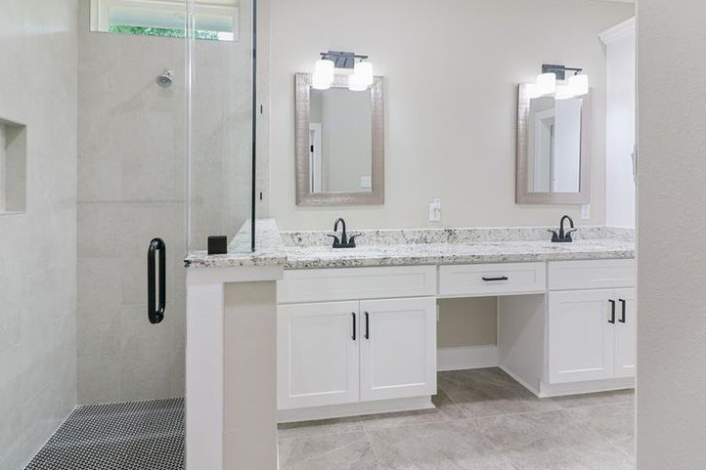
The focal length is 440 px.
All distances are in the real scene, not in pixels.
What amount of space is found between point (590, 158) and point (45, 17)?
11.2 ft

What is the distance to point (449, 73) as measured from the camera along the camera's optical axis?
2.96 m

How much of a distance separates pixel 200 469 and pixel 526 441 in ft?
5.17

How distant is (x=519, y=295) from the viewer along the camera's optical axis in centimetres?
274

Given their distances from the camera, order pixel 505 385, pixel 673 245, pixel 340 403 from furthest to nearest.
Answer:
pixel 505 385 > pixel 340 403 > pixel 673 245

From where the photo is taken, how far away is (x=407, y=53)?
2.89 meters

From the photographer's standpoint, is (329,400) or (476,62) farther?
(476,62)

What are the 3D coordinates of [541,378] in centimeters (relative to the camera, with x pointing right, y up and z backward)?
(111, -84, -260)

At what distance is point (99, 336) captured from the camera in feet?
8.04

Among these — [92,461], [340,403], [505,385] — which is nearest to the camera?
[92,461]

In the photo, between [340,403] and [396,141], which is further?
[396,141]

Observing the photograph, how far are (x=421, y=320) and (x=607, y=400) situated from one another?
4.02 ft

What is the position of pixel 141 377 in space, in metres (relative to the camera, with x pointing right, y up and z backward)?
(-1.20, -0.81, -2.50)

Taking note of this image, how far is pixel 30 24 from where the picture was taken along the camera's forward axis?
186 centimetres

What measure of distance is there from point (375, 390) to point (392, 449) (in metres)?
0.34

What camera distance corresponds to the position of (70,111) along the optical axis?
2.29 m

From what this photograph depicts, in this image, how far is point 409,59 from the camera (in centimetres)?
290

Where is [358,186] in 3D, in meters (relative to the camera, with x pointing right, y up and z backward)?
(0.03, 0.32, -2.86)

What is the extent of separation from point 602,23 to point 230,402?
11.6ft

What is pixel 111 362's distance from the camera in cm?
247

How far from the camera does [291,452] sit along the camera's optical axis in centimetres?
204

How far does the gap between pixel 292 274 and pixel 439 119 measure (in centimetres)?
152
